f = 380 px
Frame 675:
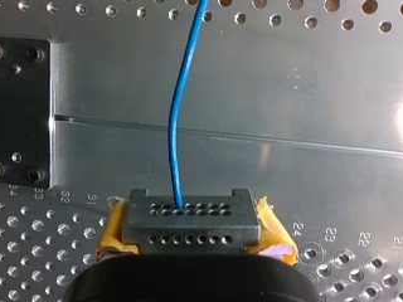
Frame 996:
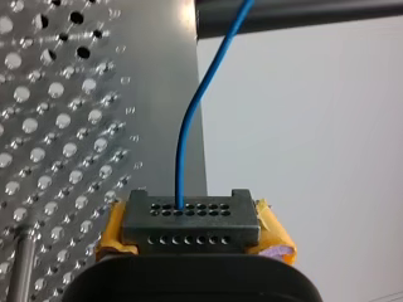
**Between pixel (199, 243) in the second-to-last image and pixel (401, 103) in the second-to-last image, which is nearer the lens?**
pixel (199, 243) in the second-to-last image

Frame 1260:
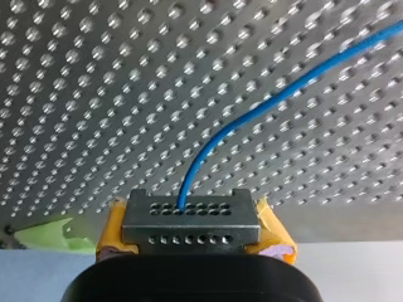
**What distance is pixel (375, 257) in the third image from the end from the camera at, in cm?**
24.1

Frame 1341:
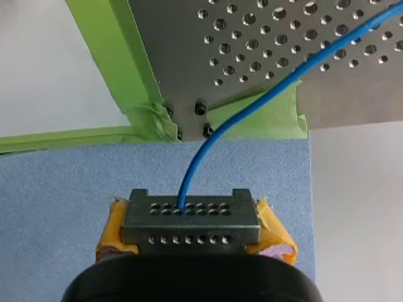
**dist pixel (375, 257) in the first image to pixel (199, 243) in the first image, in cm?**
17.8

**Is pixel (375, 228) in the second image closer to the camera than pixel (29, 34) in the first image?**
No

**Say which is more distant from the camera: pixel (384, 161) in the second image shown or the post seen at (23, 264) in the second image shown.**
pixel (384, 161) in the second image shown

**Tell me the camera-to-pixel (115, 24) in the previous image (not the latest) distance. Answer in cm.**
24.5

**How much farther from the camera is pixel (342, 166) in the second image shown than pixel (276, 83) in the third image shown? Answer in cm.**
78.3

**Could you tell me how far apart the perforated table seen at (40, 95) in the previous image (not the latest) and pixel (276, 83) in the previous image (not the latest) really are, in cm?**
17.7

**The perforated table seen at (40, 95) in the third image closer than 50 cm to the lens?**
Yes

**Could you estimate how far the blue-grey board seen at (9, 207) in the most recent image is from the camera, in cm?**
45.6

